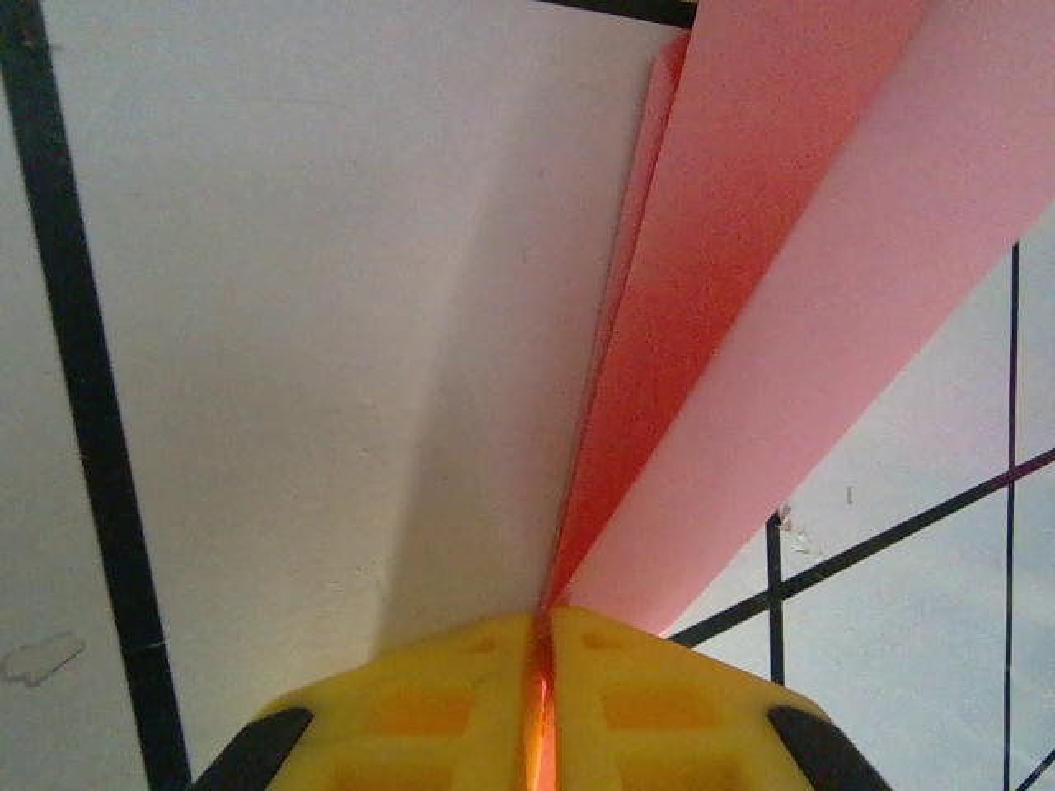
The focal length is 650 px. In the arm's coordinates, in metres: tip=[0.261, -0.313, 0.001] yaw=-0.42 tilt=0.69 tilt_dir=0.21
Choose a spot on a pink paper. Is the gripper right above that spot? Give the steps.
Pink paper: at (727, 465)
Spot straight below the gripper: (533, 636)
Offset right in the image ≈ 0.030 m
Offset up in the image ≈ 0.023 m
Image right, in the arm's axes = (cos(yaw), sin(yaw)) = (cos(-0.42), sin(-0.42)) = (0.913, -0.408)
Image up, in the arm's axes = (-sin(yaw), cos(yaw)) = (0.408, 0.913)
Move = offset right × image right + offset up × image up = 0.030 × (0.913, -0.408) + 0.023 × (0.408, 0.913) = (0.037, 0.009) m
Goal = tip + move = (0.261, -0.313) + (0.037, 0.009) = (0.298, -0.304) m
Length of the move = √(0.037² + 0.009²) = 0.038 m
Lined up (within 0.02 m)? 0.038 ≥ 0.02, so no
